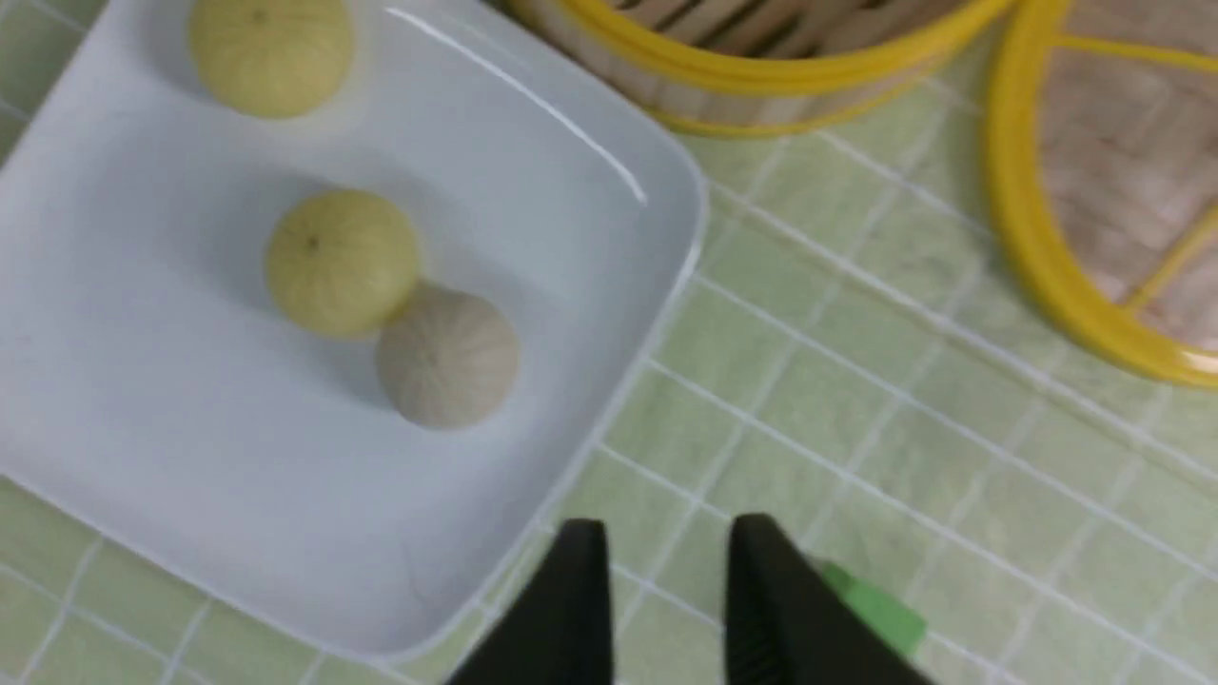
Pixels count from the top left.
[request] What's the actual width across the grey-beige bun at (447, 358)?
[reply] 5.3cm
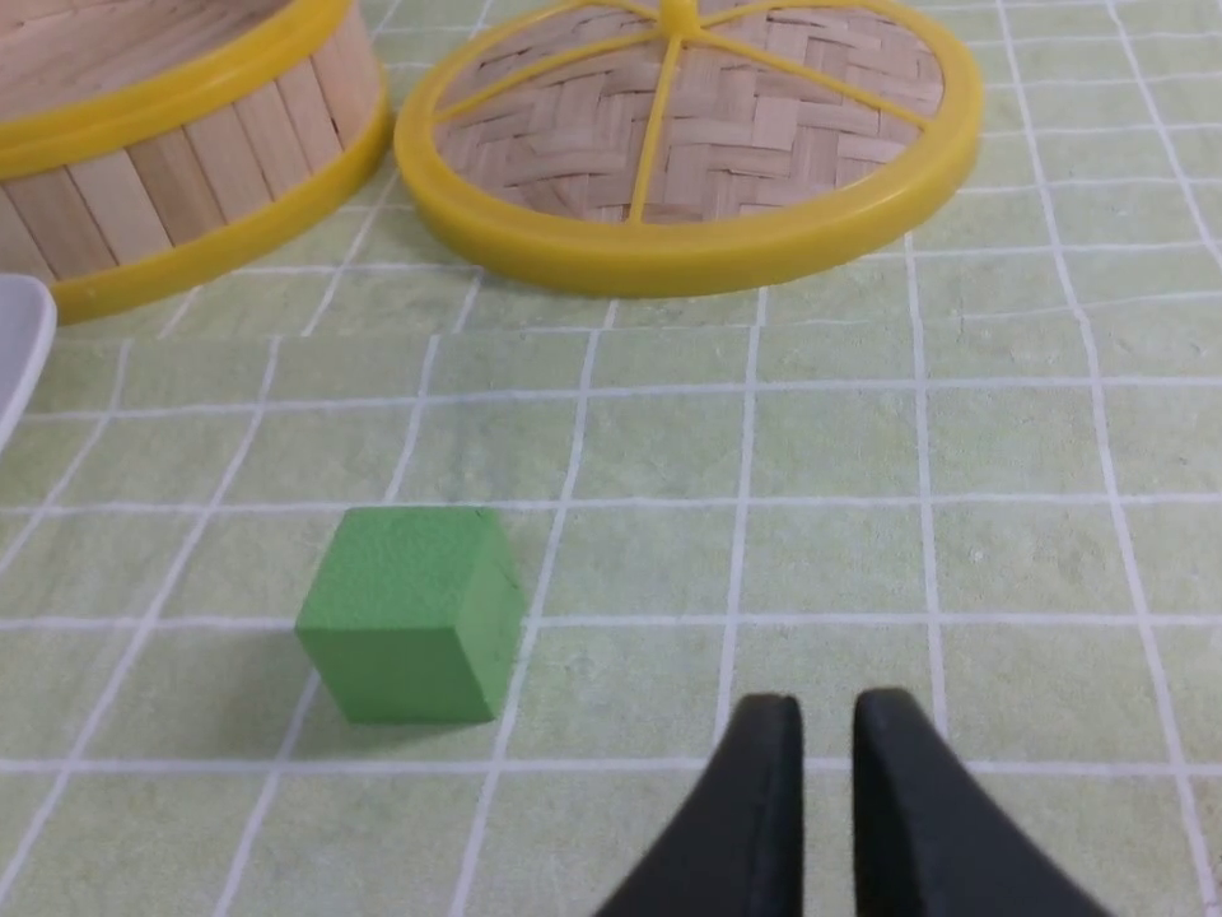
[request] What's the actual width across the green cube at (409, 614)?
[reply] 5.0cm
